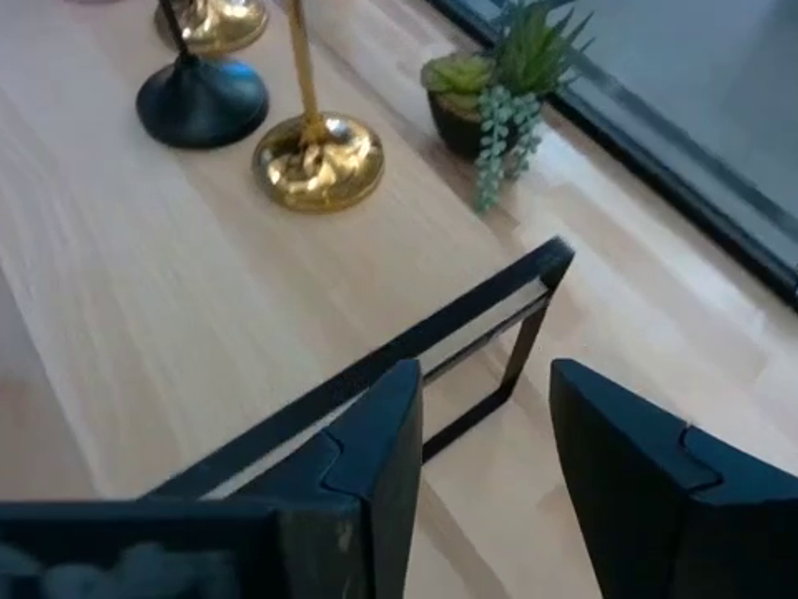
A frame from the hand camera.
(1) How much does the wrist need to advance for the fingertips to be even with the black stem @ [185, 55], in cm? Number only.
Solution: 20.8
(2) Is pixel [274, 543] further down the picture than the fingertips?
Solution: yes
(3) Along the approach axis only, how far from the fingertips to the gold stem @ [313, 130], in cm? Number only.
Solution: 17.9
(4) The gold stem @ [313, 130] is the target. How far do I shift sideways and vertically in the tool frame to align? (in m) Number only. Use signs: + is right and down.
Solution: -0.076, -0.038
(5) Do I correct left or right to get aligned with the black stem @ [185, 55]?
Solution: left
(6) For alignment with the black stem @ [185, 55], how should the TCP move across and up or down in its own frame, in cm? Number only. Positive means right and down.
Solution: -14.7, -7.4
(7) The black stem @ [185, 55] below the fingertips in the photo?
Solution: no
